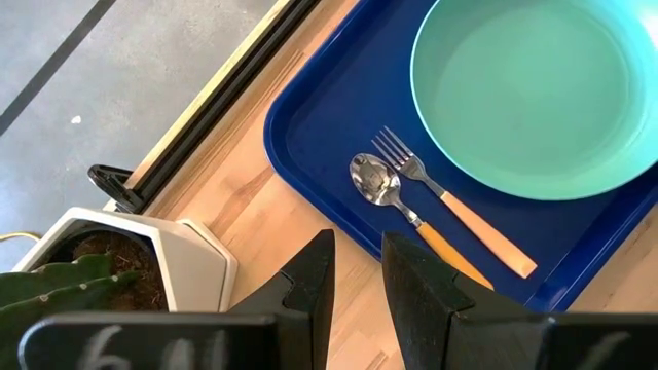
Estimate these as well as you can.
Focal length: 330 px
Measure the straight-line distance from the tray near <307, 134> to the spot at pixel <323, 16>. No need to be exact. The distance is about 15 cm.
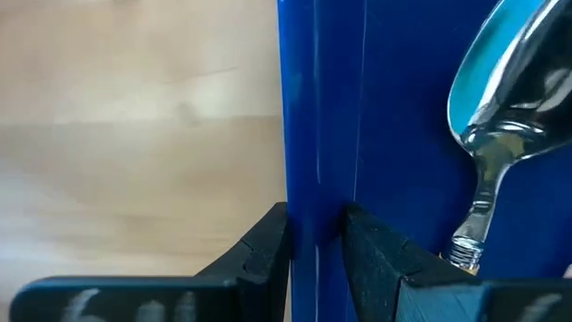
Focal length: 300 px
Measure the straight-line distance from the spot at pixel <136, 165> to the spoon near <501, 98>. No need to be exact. The distance is about 13 cm.
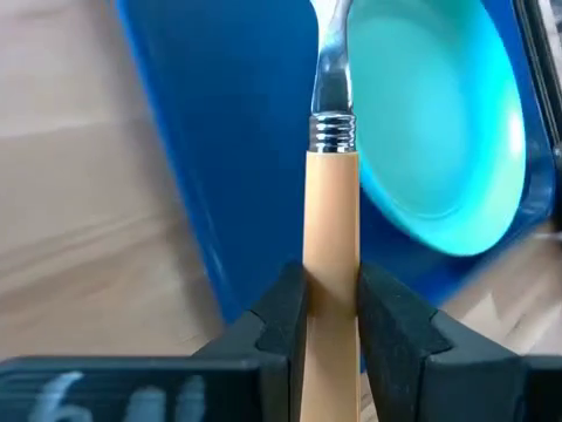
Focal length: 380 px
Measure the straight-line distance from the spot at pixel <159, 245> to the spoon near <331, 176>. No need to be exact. The distance is about 13 cm.
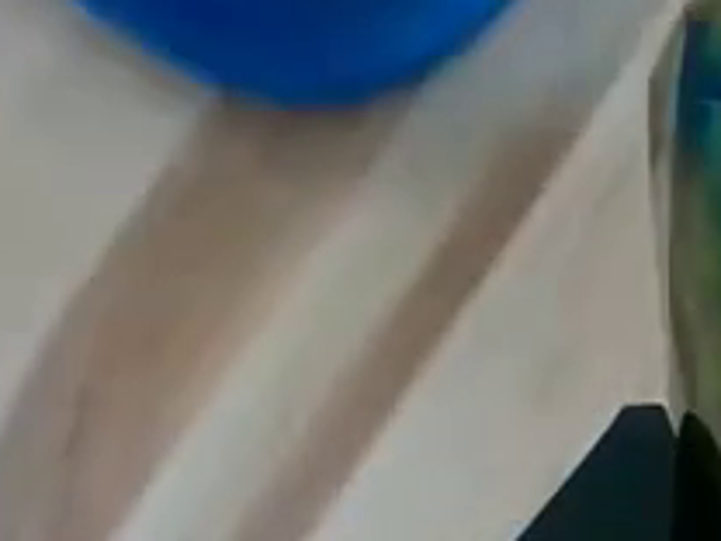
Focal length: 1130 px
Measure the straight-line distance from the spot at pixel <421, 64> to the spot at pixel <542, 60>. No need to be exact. The distance is about 4 cm.
